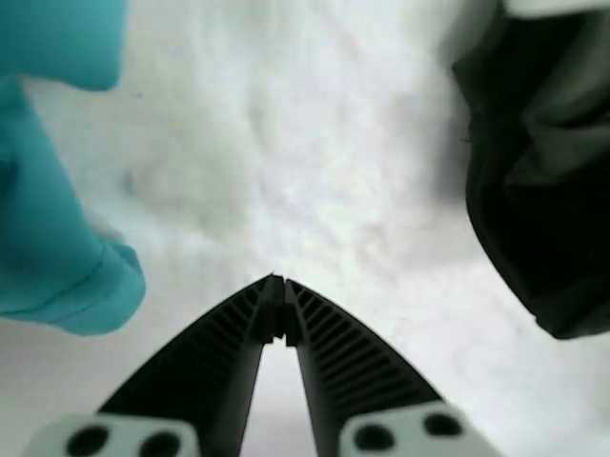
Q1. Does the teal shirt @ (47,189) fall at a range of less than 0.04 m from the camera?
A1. no

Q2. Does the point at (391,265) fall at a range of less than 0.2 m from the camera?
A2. yes

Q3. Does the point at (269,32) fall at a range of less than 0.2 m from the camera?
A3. yes

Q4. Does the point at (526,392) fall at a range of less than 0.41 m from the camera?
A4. yes

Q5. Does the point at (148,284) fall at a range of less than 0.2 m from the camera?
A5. yes

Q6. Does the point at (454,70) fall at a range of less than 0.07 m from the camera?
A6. no

